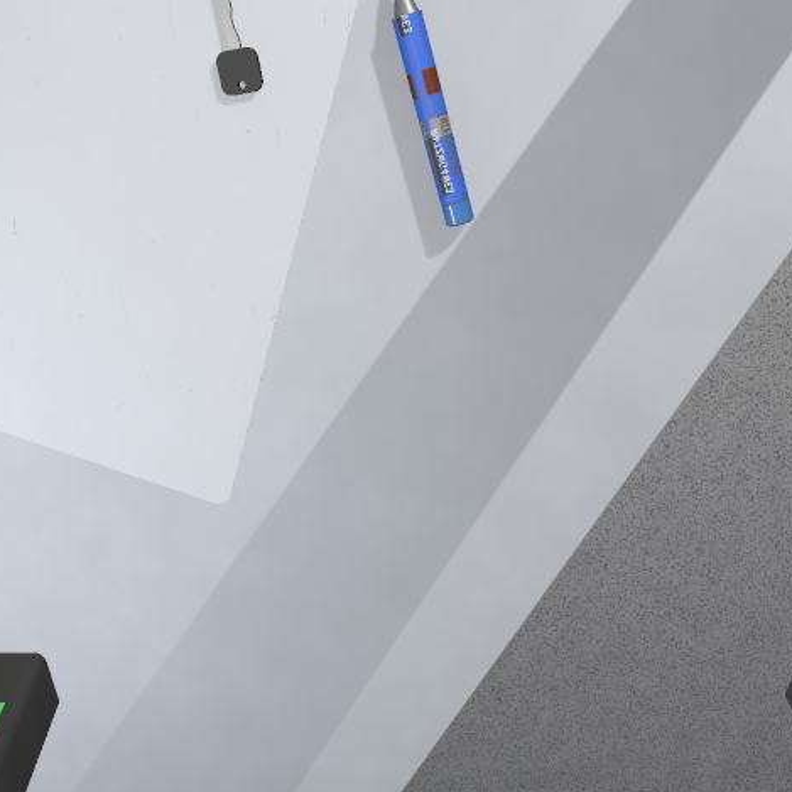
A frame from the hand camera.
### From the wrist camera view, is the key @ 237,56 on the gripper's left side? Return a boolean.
True

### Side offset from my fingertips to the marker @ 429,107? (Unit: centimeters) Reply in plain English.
In the left-right direction, the marker @ 429,107 is displaced from the claw by 3 cm right.

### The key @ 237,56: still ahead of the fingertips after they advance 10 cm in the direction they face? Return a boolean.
True

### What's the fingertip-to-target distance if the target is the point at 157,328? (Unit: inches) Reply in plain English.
Right now, the point at 157,328 is 14 in from the gripper tips.

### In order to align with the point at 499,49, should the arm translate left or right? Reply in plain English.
The point at 499,49 is positioned to the gripper's right.

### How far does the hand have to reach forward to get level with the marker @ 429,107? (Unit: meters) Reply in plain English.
Along the gripper's pointing direction, the marker @ 429,107 lies ahead of the fingertips by 0.29 m.

